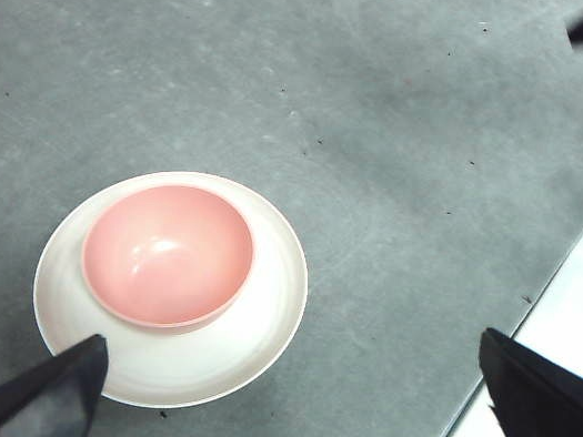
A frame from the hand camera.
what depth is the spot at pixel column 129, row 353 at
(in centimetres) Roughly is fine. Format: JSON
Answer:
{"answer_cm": 37}
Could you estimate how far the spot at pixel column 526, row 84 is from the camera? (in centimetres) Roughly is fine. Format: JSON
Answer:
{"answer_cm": 64}
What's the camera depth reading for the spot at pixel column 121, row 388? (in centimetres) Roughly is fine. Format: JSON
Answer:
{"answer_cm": 34}
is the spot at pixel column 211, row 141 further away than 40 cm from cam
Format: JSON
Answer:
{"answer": true}
